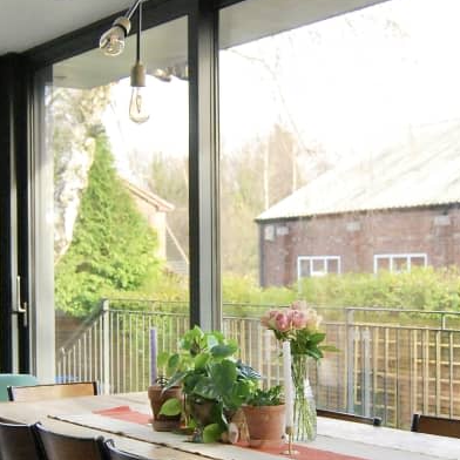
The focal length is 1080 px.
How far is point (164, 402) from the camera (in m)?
3.64
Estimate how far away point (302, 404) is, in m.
3.30
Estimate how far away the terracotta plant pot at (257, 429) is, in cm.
330.3
